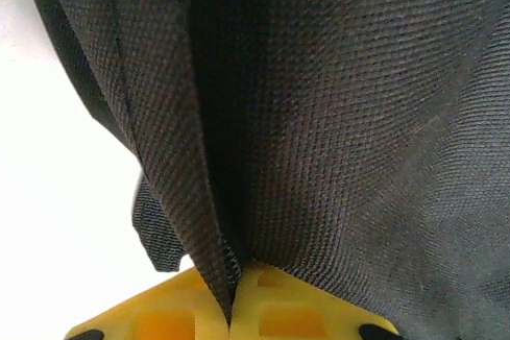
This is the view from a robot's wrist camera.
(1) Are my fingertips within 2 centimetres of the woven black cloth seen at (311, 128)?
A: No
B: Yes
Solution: A
